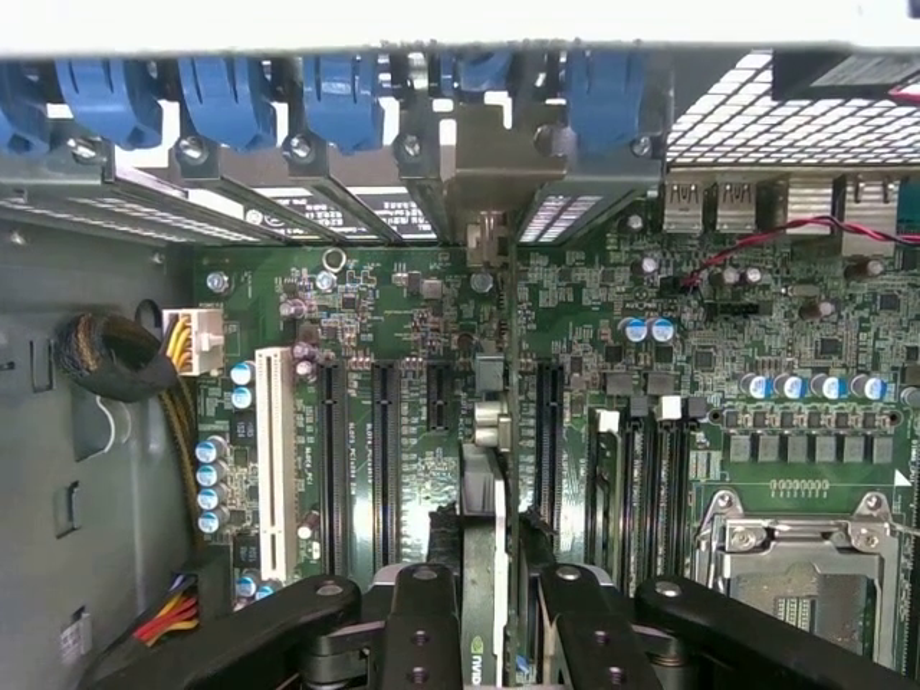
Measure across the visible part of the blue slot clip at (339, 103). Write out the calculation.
Physical size ≈ 1.1 cm
Edge pixels: (304, 106), (376, 101)
Apparent size = √((376 - 304)² + (106 - 101)²) = 72 px
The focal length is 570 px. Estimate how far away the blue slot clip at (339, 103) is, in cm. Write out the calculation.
Distance = focal length × physical size / apparent size = 570 × 1.1 / 72 = 8.7 cm
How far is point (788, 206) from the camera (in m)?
0.18
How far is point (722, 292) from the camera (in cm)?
20.6
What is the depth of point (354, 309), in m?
0.21
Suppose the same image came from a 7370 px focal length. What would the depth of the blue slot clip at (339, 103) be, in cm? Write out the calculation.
Distance = focal length × physical size / apparent size = 7370 × 1.1 / 72 = 112.6 cm
